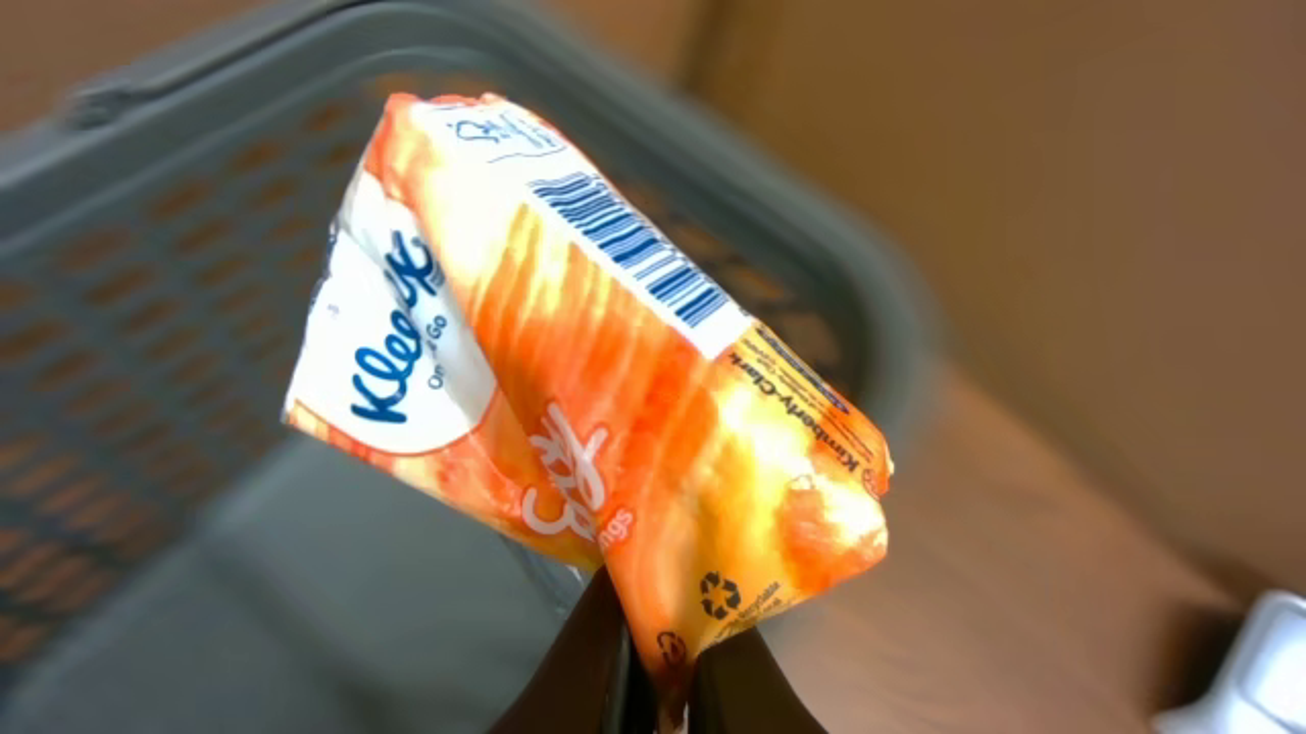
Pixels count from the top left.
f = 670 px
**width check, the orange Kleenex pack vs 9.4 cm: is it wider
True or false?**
false

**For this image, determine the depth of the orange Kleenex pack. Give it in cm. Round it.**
About 8 cm.

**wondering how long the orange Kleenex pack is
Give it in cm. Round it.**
That's around 7 cm.

